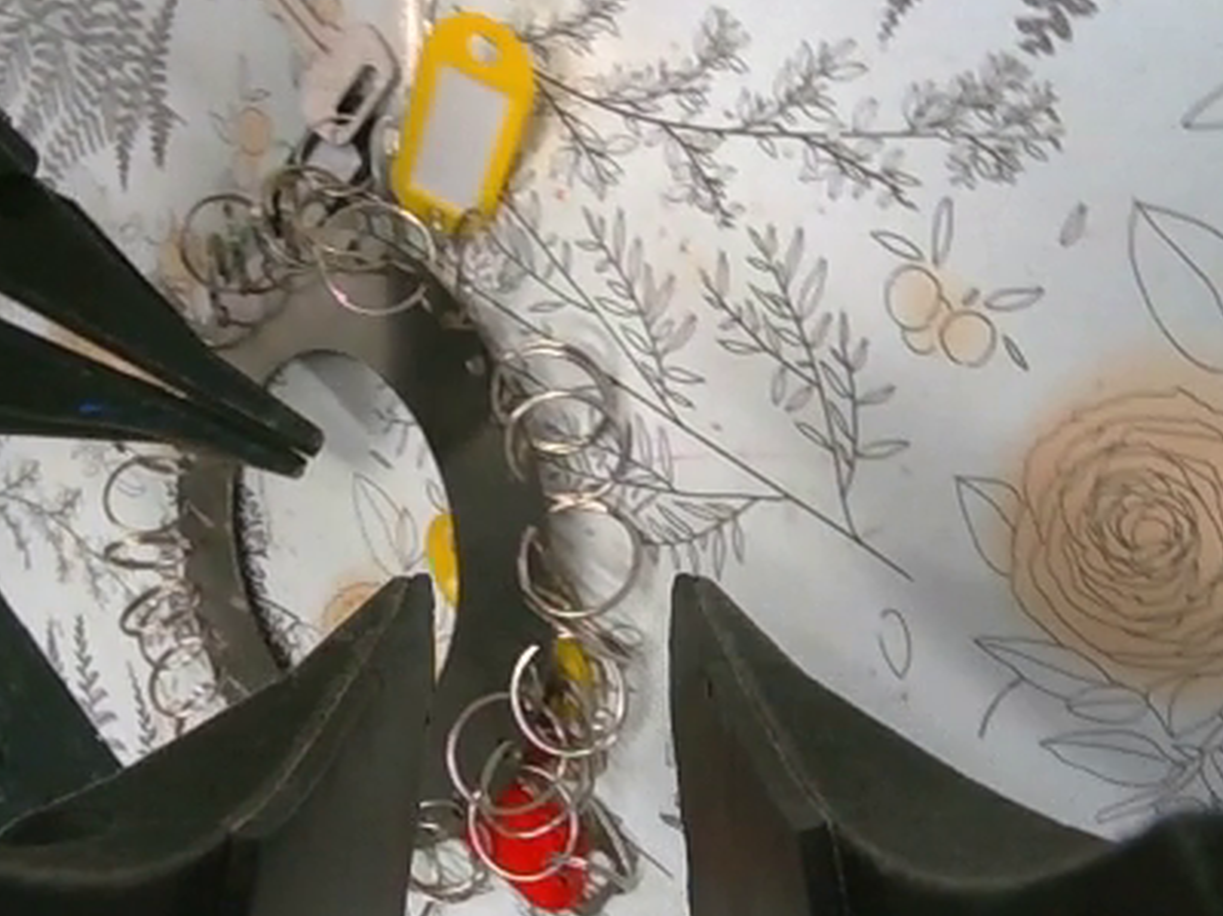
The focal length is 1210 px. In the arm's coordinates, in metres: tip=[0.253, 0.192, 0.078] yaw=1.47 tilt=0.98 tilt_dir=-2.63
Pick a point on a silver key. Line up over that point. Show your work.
Silver key: pixel (350, 68)
Spot straight below the gripper: (813, 528)
Error right in the image ~ -0.112 m
Error up in the image ~ 0.087 m
Image right, in the arm's axes = (cos(yaw), sin(yaw)) = (cos(1.47), sin(1.47)) = (0.101, 0.995)
Image up, in the arm's axes = (-sin(yaw), cos(yaw)) = (-0.995, 0.101)
Move = error right * image right + error up * image up = -0.112 * (0.101, 0.995) + 0.087 * (-0.995, 0.101) = (-0.098, -0.103) m
New position = tip + move = (0.253, 0.192) + (-0.098, -0.103) = (0.155, 0.089) m
Distance to move = sqrt((-0.098)**2 + (-0.103)**2) = 0.142 m
Lined up before moving (within 0.02 m)? 0.142 >= 0.02, so no
